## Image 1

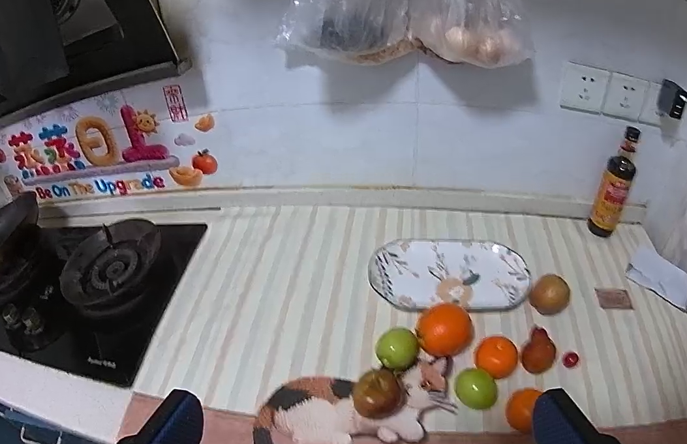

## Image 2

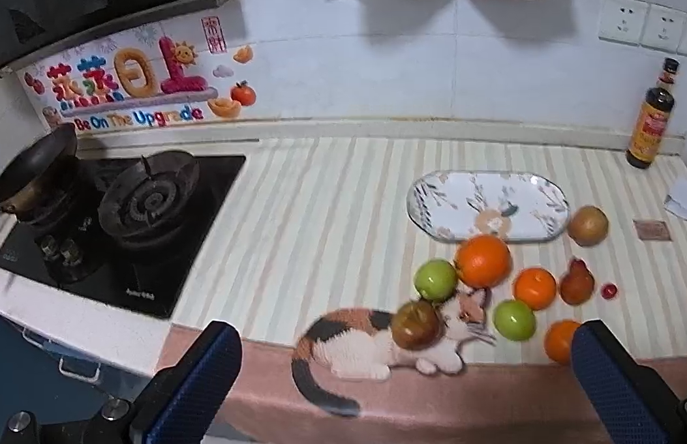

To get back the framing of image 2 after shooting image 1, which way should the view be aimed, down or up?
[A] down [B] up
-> A
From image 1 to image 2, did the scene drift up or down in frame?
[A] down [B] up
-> B
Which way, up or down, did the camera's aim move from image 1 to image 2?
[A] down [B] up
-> A
